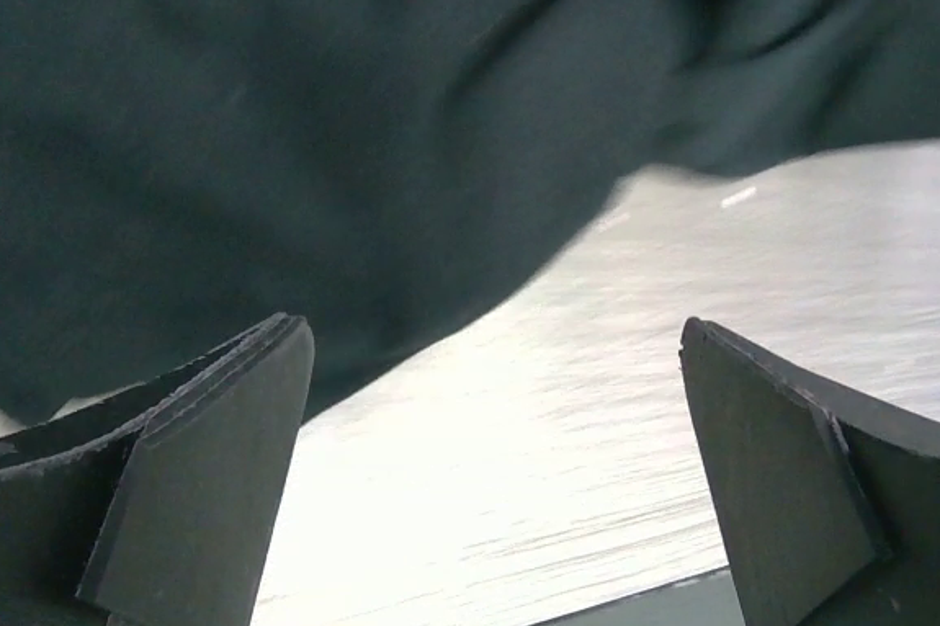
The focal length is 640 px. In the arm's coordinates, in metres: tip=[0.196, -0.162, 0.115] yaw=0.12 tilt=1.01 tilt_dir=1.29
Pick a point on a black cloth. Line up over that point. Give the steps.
Black cloth: at (311, 108)
Spot straight below the gripper: (366, 314)
Gap right in the image ~ -0.020 m
Gap up in the image ~ 0.069 m
Image right, in the arm's axes = (cos(yaw), sin(yaw)) = (cos(0.12), sin(0.12)) = (0.993, 0.120)
Image up, in the arm's axes = (-sin(yaw), cos(yaw)) = (-0.120, 0.993)
Move = gap right * image right + gap up * image up = -0.020 * (0.993, 0.120) + 0.069 * (-0.120, 0.993) = (-0.028, 0.066) m
New position = tip + move = (0.196, -0.162) + (-0.028, 0.066) = (0.168, -0.096) m
Distance to move = sqrt((-0.028)**2 + 0.066**2) = 0.072 m
Lined up before moving (within 0.02 m)? 0.072 >= 0.02, so no
